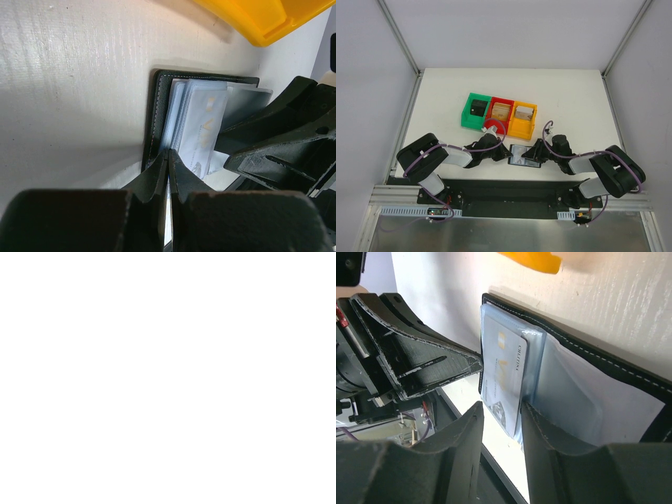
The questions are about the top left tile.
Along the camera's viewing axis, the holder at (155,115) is 14.0 centimeters out.
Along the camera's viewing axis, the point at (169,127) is 14.5 centimeters out.
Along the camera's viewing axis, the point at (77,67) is 9.8 centimeters out.
